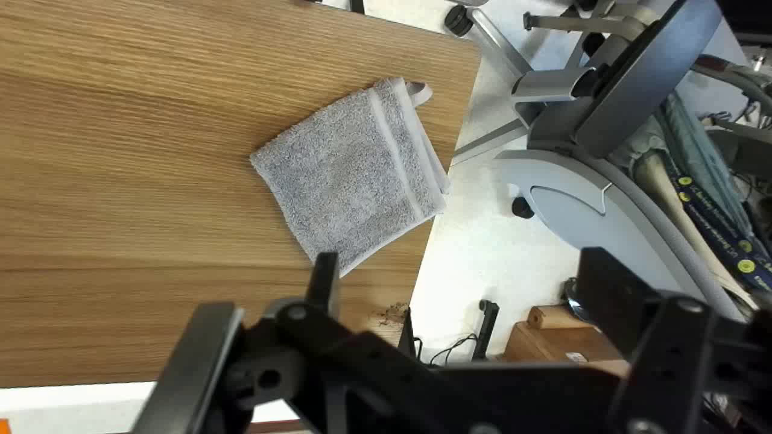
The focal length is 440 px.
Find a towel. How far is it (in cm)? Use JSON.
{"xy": [356, 172], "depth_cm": 46.2}
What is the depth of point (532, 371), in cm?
9.5
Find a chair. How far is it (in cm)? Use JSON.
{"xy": [573, 207], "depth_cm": 67.5}
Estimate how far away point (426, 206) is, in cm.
47.9
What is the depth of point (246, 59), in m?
0.411
